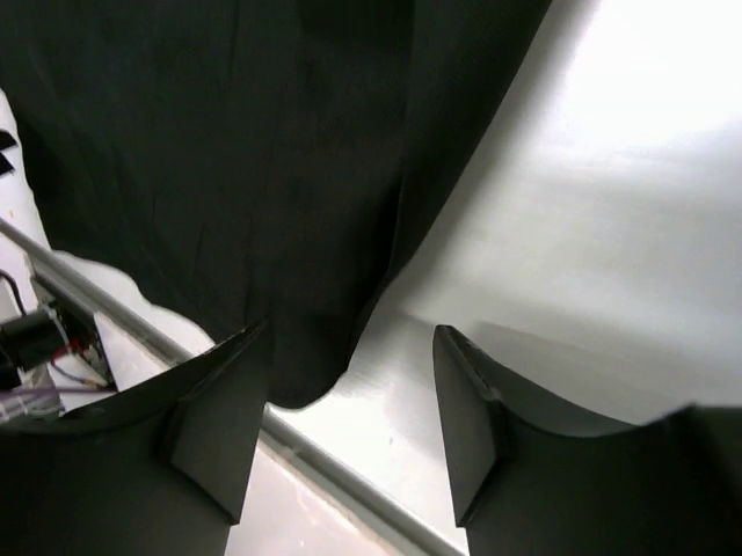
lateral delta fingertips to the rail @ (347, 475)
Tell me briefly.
0.3 inches left to line up with the rail @ (347, 475).
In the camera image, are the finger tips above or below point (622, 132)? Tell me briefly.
The finger tips appear below point (622, 132) in the camera image.
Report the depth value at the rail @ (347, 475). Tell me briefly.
Approximately 10.5 inches.
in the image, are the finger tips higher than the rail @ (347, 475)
Yes.
